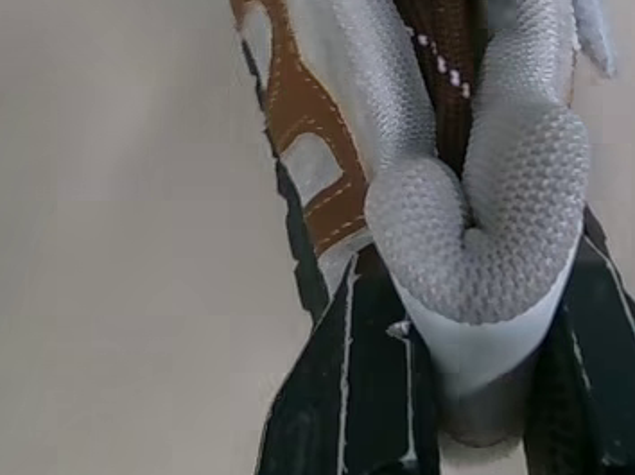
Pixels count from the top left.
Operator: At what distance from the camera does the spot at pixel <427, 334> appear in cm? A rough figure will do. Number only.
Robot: 7
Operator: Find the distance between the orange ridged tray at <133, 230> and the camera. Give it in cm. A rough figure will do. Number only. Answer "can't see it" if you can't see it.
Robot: can't see it
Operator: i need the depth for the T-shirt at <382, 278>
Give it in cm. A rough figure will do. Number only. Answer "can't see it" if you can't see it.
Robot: can't see it
